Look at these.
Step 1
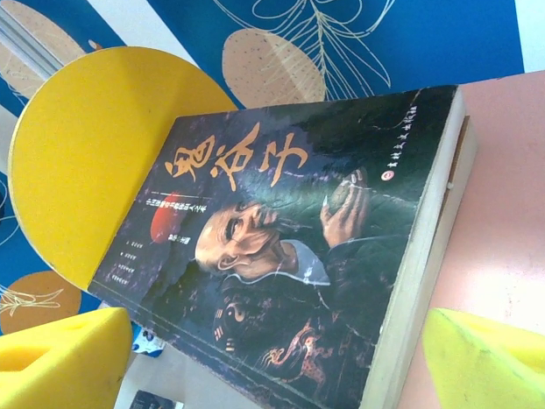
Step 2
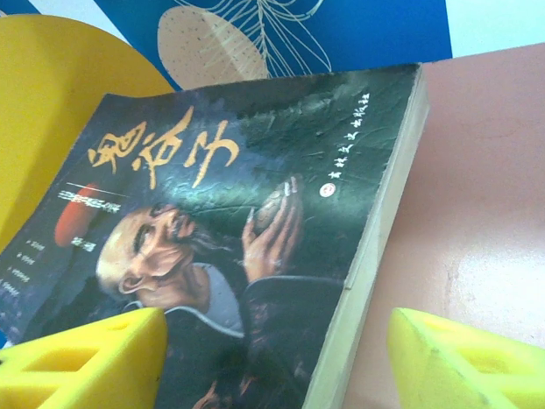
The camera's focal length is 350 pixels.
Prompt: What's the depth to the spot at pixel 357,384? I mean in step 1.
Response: Roughly 4.0 in

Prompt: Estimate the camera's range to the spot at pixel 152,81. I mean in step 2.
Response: Roughly 11.2 in

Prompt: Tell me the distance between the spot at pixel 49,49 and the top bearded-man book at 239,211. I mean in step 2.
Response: Roughly 7.8 in

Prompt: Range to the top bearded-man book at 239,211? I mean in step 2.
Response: Roughly 4.7 in

